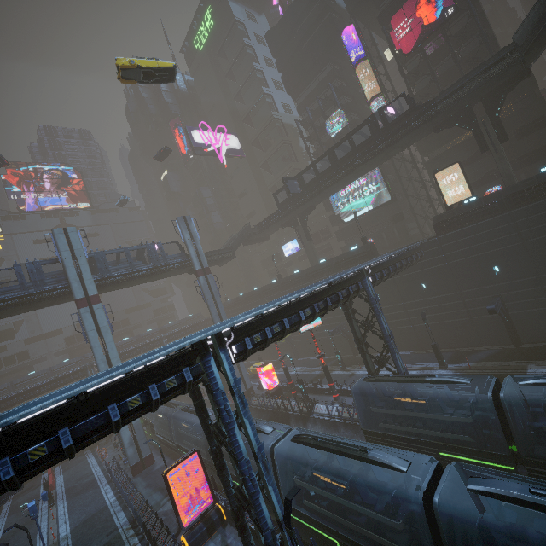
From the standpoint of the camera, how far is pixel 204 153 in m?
60.6

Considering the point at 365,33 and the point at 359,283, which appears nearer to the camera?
the point at 359,283

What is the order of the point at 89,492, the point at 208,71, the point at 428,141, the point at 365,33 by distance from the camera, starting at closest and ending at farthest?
the point at 89,492
the point at 428,141
the point at 365,33
the point at 208,71

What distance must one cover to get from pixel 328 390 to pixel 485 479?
22309mm

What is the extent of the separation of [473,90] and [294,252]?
42.3 m

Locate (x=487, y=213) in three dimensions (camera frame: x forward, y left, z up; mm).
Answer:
(25375, -19943, 5511)

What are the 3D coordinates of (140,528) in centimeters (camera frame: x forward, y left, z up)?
(1988, 966, -1860)

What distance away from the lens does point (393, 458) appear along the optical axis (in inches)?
414

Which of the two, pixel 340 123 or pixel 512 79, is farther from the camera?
pixel 340 123

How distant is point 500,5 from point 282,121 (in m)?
68.2

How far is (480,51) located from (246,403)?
44.2 m

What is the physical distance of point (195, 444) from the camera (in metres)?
24.9

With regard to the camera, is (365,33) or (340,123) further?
(365,33)

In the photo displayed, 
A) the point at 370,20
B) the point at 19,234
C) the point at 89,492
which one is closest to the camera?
the point at 89,492

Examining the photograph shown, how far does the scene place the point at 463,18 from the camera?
105 ft

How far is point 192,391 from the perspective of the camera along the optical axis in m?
13.4

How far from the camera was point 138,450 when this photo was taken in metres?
28.3

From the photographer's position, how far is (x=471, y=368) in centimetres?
2438

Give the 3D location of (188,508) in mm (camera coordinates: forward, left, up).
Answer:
(20094, 6248, -17362)

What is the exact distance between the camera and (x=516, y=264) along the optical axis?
961 inches

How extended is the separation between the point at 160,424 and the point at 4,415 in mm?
27586

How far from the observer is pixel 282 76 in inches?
1953

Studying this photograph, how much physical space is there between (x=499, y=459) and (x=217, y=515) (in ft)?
53.2
